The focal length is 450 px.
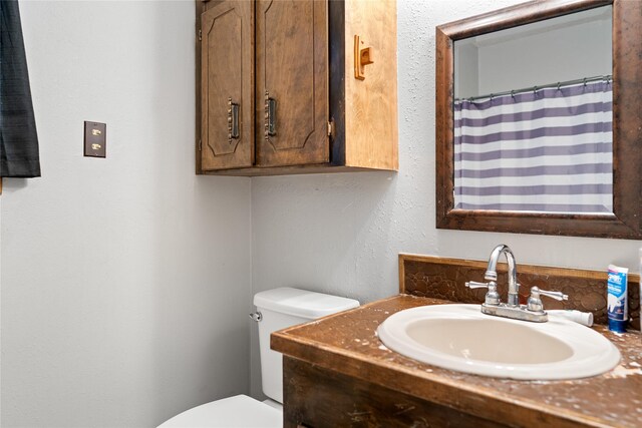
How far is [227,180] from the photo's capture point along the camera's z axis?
188cm

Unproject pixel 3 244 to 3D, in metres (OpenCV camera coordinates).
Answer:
(-0.92, 0.09, 1.30)

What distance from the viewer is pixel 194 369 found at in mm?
1777

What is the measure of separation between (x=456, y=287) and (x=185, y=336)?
3.47ft

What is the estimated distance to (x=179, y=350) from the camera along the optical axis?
5.67 ft

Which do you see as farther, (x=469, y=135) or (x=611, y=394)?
(x=469, y=135)

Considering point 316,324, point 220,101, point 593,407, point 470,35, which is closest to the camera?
point 593,407

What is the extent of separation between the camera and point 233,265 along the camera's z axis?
1.91 meters

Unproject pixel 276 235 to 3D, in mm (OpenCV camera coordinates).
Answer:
(-188, 89, 1875)

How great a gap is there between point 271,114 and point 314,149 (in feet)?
0.74

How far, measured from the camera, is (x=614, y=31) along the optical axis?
108 centimetres

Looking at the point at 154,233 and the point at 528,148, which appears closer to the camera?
the point at 528,148

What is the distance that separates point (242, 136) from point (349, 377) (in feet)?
3.03

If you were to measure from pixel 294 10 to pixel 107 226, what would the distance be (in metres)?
0.93

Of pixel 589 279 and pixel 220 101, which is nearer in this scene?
pixel 589 279

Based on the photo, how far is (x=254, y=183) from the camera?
1.96 metres

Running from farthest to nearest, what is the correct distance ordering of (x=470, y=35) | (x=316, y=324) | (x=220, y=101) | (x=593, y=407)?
(x=220, y=101) > (x=470, y=35) > (x=316, y=324) > (x=593, y=407)

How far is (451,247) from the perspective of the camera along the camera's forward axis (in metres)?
1.36

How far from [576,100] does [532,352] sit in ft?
2.10

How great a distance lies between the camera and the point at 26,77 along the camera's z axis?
129cm

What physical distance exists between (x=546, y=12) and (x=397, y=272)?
33.8 inches

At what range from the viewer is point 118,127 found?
1534mm

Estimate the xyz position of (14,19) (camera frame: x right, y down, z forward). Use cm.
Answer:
(-87, -55, 126)
